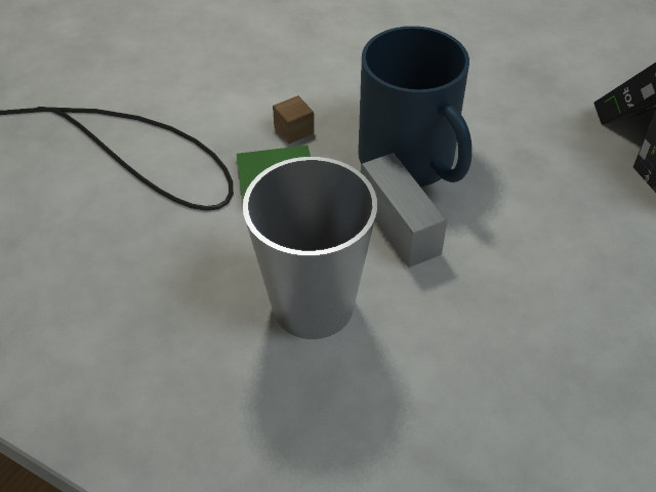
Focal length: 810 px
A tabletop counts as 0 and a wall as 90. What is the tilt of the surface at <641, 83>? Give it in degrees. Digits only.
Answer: 90
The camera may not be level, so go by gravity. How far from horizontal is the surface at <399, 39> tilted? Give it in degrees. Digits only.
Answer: 90
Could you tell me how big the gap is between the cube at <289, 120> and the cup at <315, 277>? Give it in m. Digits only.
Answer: 0.134
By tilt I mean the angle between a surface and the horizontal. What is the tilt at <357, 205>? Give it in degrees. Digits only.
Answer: 83
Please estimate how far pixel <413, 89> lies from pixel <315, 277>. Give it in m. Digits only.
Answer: 0.169
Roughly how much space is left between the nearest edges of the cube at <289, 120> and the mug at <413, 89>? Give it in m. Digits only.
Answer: 0.040
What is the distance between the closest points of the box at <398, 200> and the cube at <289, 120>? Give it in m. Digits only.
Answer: 0.083
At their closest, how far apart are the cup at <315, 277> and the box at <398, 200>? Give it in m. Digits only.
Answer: 0.043
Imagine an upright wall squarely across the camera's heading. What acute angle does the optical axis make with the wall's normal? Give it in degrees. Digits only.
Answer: 50
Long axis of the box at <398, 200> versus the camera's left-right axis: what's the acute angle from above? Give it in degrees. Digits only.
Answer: 64
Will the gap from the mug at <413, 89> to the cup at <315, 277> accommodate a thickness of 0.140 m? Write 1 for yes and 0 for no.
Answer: 0
